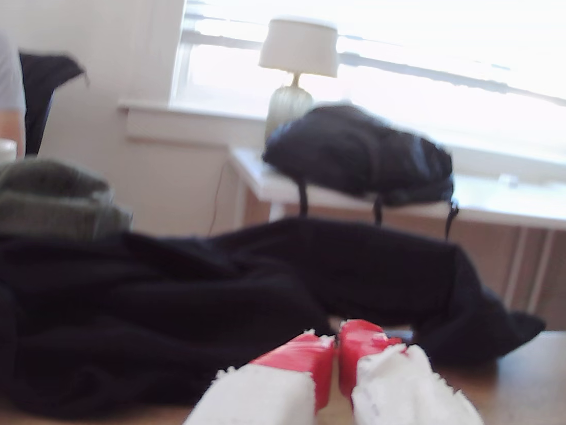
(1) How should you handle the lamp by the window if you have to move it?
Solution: Grip it gently by its base and keep it upright, without squeezing the shade.
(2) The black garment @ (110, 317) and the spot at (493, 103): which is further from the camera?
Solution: the spot at (493, 103)
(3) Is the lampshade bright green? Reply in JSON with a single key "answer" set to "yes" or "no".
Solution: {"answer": "no"}
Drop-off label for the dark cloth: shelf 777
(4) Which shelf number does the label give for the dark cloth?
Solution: Shelf 777
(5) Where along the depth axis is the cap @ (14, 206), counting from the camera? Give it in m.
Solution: 0.50 m
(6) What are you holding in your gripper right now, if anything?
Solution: Nothing that can be seen
